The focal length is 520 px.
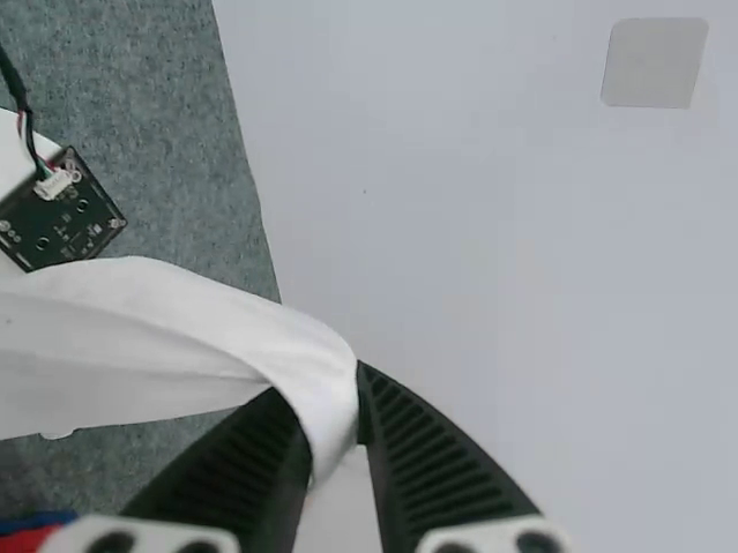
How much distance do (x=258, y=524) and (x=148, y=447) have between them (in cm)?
47.1

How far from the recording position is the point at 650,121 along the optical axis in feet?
1.19

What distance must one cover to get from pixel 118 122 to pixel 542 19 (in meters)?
0.34

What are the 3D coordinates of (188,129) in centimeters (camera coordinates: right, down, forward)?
(-17.7, -14.4, 51.2)

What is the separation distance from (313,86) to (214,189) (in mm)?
164

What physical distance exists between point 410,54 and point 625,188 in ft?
0.64

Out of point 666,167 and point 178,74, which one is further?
point 178,74

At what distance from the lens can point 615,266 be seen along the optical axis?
0.41m

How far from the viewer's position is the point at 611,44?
0.36 m

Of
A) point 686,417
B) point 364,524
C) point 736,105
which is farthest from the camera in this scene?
point 364,524

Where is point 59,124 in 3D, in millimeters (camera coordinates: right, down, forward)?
(-227, -112, 382)

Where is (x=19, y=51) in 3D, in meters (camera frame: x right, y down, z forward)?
(-0.237, -0.152, 0.349)

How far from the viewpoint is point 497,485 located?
86mm

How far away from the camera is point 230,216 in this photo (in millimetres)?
572

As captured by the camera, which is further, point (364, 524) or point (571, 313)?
point (364, 524)

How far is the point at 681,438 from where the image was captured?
433 mm

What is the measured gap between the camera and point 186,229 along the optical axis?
52.0 centimetres

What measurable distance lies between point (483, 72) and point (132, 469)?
45.6 centimetres

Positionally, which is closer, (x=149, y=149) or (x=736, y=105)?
(x=736, y=105)

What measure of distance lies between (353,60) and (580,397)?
356mm

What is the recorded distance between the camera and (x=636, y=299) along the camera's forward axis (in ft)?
1.35

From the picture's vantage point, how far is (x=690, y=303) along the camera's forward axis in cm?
39.2

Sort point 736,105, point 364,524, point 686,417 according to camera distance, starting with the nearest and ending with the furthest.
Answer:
point 736,105 → point 686,417 → point 364,524
